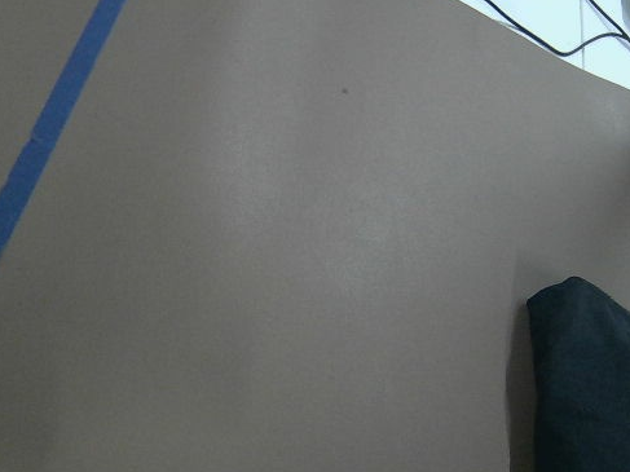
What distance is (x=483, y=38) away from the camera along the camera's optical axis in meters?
0.393

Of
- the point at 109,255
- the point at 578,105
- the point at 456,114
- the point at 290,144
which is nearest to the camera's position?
the point at 109,255

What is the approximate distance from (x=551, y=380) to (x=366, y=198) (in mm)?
127

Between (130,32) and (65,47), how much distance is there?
31mm

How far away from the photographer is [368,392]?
260 mm

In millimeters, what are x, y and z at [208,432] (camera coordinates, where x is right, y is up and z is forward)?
(-40, -74, 226)

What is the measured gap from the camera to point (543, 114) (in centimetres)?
38.9

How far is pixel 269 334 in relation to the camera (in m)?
0.251

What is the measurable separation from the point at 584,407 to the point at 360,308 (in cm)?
12.3

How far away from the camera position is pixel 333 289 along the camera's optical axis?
0.273 m

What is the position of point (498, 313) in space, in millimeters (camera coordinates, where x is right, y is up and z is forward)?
(96, -40, 310)

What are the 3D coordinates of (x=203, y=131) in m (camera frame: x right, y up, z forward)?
(-0.051, 0.048, 0.277)

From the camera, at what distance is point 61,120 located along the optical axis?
25.0cm

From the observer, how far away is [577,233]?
35.9cm

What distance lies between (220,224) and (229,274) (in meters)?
0.023

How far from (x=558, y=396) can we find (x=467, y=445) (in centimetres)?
5.3

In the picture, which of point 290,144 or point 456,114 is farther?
point 456,114

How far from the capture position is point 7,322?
212 millimetres

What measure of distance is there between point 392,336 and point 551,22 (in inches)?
19.41

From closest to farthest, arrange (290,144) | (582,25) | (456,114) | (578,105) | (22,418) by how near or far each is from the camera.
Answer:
(22,418)
(290,144)
(456,114)
(578,105)
(582,25)

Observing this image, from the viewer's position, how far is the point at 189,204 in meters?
0.259

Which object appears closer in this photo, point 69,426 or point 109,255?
point 69,426
